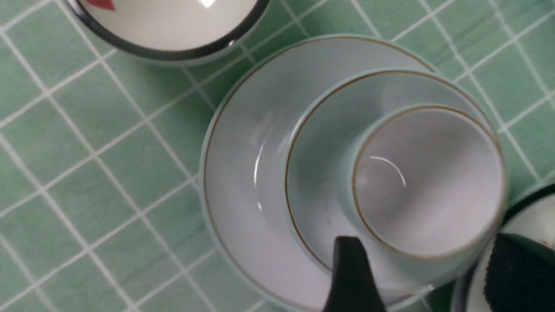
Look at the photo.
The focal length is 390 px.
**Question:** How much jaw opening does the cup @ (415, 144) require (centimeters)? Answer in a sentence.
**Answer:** A grasp on the cup @ (415, 144) requires a jaw opening of about 7.3 cm.

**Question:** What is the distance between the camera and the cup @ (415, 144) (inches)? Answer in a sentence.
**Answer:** Relative to the camera, the cup @ (415, 144) sits at a depth of 7.6 in.

